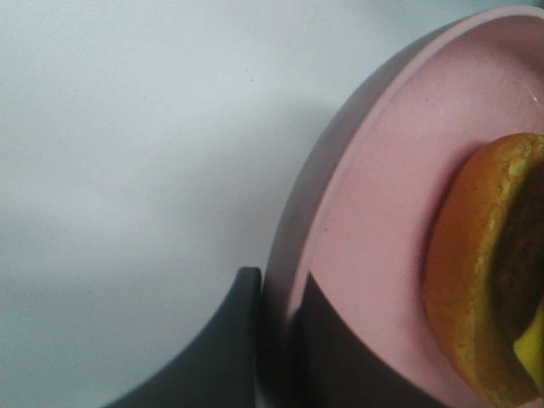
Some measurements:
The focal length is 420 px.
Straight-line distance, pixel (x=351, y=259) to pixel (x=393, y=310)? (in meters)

My estimate is 0.028m.

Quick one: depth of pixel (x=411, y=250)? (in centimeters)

Pixel (x=411, y=250) sits about 15.7cm away.

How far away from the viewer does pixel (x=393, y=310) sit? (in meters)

Roughly 0.152m from the viewpoint.

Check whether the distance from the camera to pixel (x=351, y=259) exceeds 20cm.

no

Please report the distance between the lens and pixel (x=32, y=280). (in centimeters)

Roughly 18.5cm.

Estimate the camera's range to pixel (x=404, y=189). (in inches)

It's roughly 6.0in from the lens.

